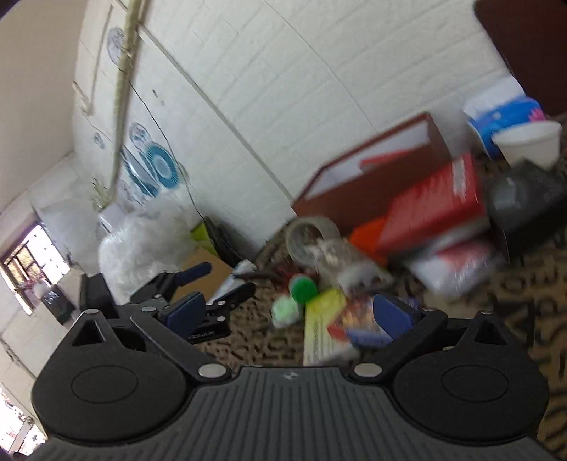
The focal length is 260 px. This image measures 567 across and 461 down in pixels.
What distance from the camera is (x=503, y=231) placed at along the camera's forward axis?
0.194 meters

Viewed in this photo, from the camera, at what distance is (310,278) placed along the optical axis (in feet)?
1.334

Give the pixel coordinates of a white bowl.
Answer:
(528, 141)

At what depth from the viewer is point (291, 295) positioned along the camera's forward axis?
39.6 cm

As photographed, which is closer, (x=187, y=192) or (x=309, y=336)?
(x=309, y=336)

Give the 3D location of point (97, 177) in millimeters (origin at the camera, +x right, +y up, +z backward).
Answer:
(-1177, 322, -1285)

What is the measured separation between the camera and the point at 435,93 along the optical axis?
0.391m

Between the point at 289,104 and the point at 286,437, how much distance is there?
2.020 feet

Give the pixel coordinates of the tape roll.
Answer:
(312,233)

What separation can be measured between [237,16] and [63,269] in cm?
184.6

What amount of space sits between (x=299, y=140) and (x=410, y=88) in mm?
293

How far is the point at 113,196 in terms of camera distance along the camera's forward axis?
1.370 meters

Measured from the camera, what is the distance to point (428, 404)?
0.041 meters

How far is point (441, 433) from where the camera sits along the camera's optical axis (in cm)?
3.3

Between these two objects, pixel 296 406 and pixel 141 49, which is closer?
pixel 296 406

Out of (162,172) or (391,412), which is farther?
(162,172)

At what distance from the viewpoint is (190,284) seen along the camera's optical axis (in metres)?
0.800

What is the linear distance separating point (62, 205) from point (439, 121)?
2156 millimetres

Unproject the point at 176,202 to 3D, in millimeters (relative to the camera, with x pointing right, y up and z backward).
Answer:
(-434, 107, -949)

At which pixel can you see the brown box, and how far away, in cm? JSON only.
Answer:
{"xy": [368, 191], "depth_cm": 39.8}
